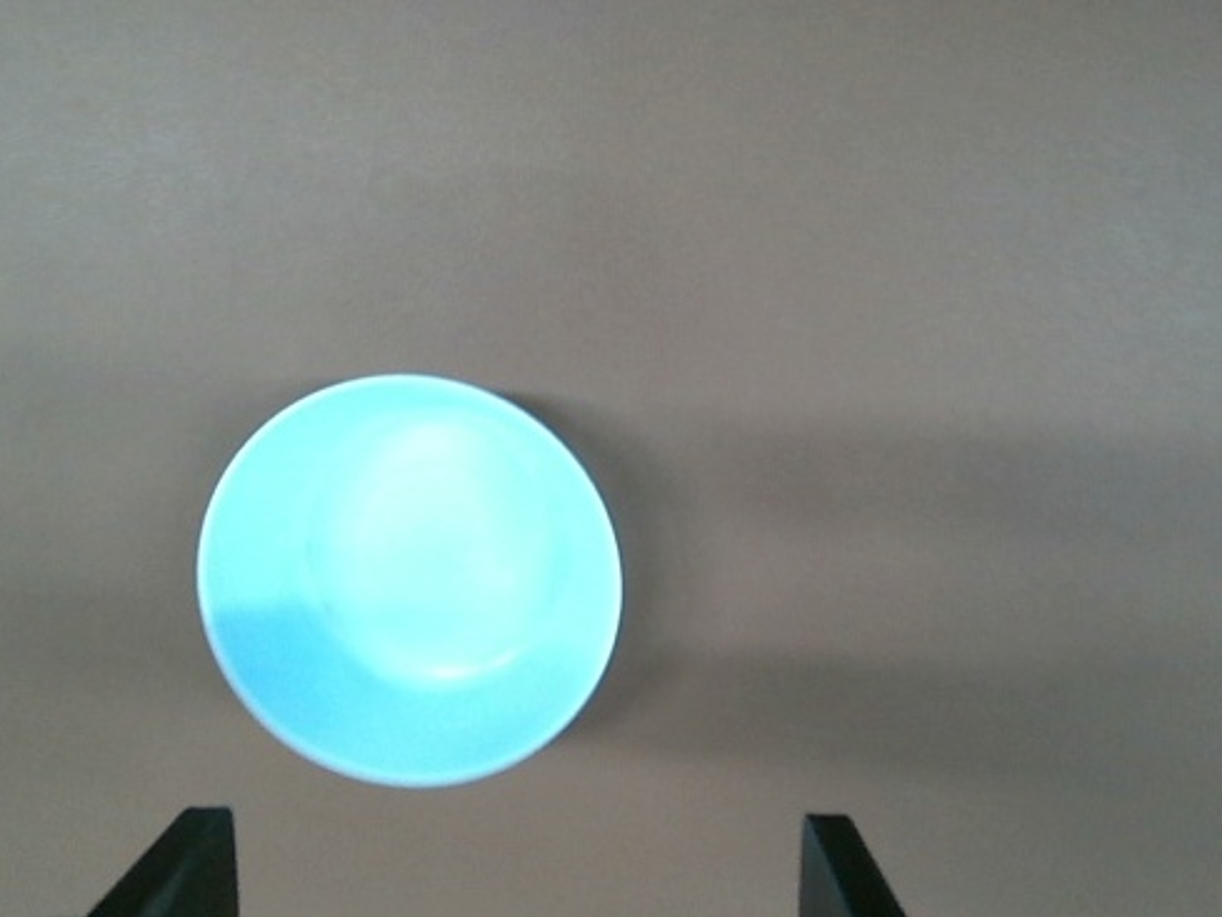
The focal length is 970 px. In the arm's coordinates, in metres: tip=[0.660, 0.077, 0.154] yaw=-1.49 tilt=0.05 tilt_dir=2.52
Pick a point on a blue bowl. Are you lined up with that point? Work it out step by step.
Blue bowl: pixel (411, 575)
Spot straight below the gripper: (566, 608)
Offset right in the picture ≈ -0.051 m
Offset up in the picture ≈ 0.007 m
Picture right, in the arm's axes = (cos(yaw), sin(yaw)) = (cos(-1.49), sin(-1.49)) = (0.081, -0.997)
Picture up, in the arm's axes = (-sin(yaw), cos(yaw)) = (0.997, 0.081)
Move = offset right · picture right + offset up · picture up = -0.051 · (0.081, -0.997) + 0.007 · (0.997, 0.081) = (0.003, 0.051) m
Target = tip + move = (0.660, 0.077) + (0.003, 0.051) = (0.663, 0.128) m
Distance to move = √(0.003² + 0.051²) = 0.051 m
Lined up (within 0.02 m)? 0.051 ≥ 0.02, so no
